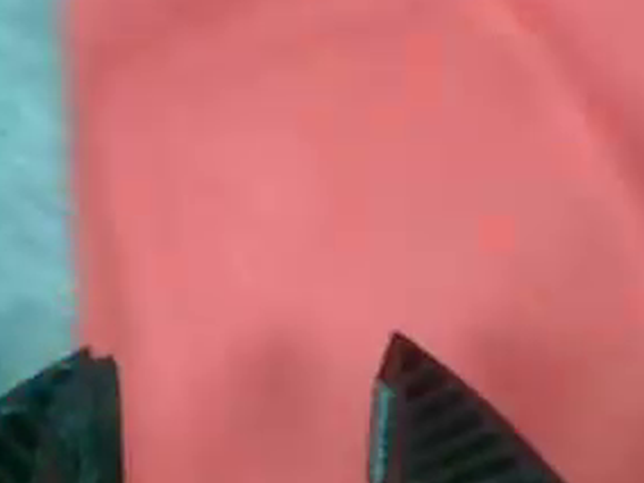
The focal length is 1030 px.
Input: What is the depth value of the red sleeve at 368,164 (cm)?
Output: 15.3 cm
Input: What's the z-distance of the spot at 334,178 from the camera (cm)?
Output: 15.5 cm
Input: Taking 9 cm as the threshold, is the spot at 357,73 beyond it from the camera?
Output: yep
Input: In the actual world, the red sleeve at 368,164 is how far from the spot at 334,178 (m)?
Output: 0.005 m
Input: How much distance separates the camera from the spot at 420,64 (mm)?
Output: 146 mm
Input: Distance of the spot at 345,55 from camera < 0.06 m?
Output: nope
